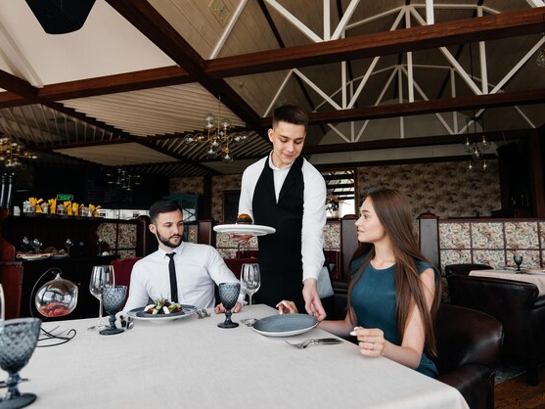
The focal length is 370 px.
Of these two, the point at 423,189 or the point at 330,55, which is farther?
the point at 423,189

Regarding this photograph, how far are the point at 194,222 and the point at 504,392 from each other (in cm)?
427

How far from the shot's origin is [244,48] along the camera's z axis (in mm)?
5627

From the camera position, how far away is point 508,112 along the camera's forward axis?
7894 mm

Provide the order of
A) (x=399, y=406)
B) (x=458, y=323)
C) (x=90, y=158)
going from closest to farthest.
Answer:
1. (x=399, y=406)
2. (x=458, y=323)
3. (x=90, y=158)

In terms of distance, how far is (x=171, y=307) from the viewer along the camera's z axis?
1398 mm

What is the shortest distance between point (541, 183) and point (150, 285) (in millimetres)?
8119

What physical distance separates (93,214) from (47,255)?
163cm

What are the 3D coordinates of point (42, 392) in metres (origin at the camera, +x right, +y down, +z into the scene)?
(-0.45, 0.37, 0.75)

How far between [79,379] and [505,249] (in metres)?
5.86

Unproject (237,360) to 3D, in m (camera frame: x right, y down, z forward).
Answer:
(-0.09, 0.38, 0.91)

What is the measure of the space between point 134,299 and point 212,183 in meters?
10.3

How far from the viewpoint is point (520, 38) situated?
5876mm

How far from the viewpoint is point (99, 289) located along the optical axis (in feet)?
4.50

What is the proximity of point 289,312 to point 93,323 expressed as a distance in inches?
28.5

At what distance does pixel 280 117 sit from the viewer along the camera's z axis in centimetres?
167

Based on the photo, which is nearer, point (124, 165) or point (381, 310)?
point (381, 310)

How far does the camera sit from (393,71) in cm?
836

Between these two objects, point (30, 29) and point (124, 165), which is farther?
point (124, 165)

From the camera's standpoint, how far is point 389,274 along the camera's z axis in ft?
4.45

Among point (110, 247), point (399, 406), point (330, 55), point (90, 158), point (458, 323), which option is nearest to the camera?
point (399, 406)

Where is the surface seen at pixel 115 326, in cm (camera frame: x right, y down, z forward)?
(-54, 42, 130)

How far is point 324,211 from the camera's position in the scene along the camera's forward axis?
179 centimetres
